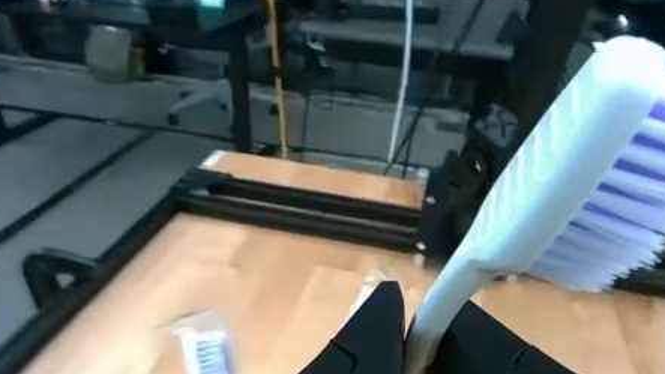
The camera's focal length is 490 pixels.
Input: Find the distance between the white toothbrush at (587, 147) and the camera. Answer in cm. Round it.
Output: Looks like 6 centimetres.
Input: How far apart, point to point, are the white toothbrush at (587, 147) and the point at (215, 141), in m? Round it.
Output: roughly 2.87 metres
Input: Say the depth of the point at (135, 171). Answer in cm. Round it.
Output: Depth: 250 centimetres.
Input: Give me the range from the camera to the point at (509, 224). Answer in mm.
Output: I'd say 68 millimetres.
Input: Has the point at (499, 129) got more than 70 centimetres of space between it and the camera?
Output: no
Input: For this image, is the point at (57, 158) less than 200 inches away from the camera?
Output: yes
